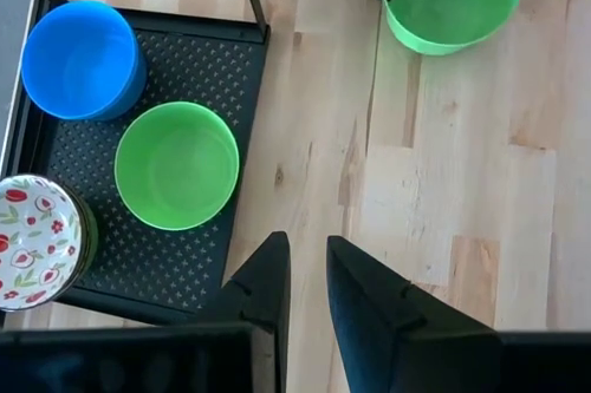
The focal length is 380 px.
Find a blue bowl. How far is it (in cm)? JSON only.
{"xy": [82, 59], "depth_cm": 40.9}
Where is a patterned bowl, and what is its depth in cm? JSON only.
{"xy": [19, 240], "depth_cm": 37.8}
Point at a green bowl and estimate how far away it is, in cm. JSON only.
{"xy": [176, 164], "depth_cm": 39.0}
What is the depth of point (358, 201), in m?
0.37
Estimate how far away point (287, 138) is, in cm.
38.9
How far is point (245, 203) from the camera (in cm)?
38.8
